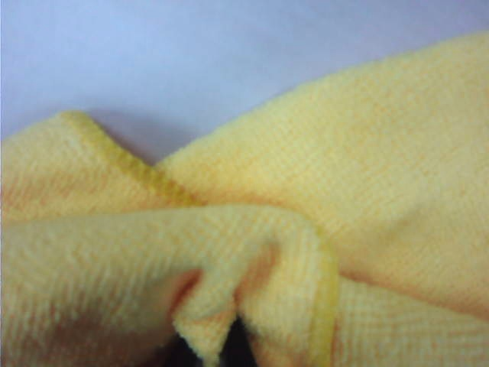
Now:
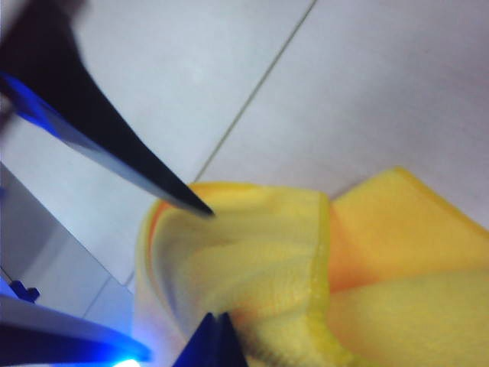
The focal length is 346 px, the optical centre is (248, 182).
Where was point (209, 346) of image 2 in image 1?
on the gripper
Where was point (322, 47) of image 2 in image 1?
out of view
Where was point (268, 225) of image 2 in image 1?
out of view
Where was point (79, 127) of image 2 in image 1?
moved
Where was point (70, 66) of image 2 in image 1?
moved
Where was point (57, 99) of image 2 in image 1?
moved
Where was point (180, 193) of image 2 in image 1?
moved
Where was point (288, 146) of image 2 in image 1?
out of view
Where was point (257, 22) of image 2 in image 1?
out of view
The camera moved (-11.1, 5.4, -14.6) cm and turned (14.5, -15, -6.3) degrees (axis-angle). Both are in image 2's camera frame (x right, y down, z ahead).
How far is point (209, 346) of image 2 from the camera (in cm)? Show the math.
In image 1: it moves with the camera, so can't triangulate
Depth: about 8.2 cm
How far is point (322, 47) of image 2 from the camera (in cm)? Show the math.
In image 1: out of view, so can't triangulate
Depth: about 26.6 cm
